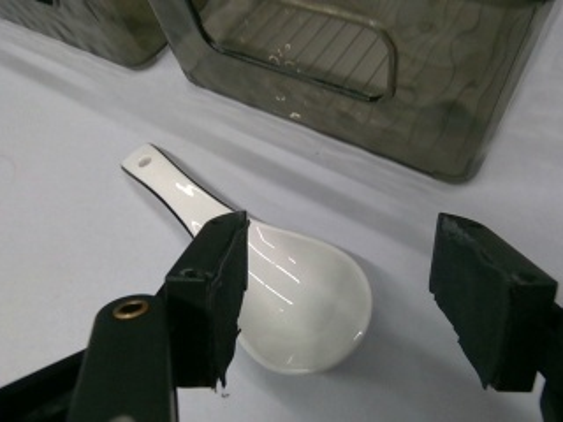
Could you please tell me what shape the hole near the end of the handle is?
The hole is a small oval.

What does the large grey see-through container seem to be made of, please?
It seems to be made of translucent plastic.

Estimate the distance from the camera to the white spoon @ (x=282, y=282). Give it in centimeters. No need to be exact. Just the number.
14

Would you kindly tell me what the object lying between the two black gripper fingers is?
A white soup spoon

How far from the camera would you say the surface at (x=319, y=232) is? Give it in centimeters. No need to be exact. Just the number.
14

